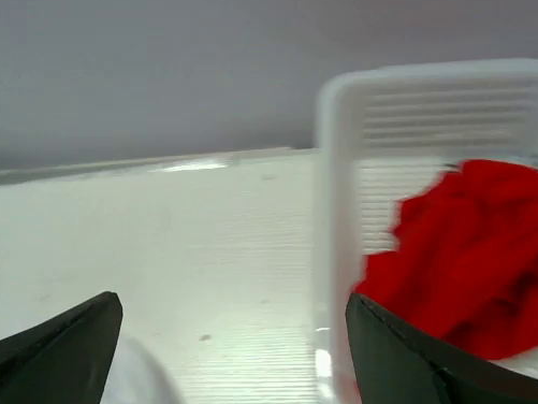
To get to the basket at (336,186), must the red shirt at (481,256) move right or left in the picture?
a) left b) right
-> a)
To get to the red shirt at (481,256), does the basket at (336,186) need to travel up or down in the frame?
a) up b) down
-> b)
